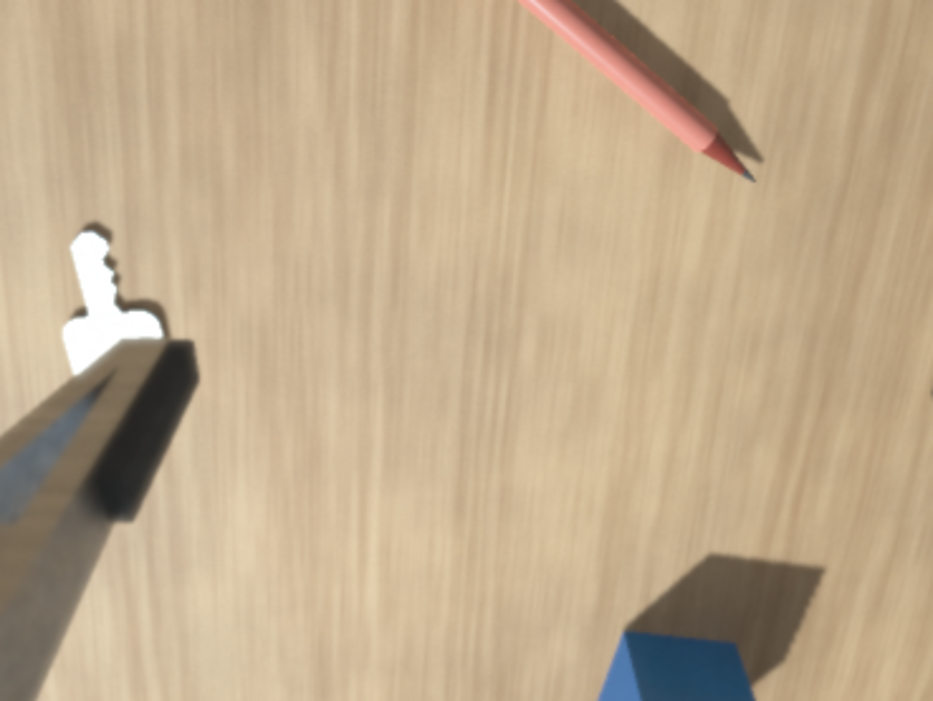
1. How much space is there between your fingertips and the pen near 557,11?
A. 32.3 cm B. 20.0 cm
B.
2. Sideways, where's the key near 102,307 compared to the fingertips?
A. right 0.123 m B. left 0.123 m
B.
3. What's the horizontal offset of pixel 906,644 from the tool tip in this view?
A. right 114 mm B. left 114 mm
A.
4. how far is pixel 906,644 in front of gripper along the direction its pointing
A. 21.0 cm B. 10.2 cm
A.
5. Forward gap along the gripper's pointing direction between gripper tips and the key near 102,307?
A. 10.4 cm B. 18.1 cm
B.
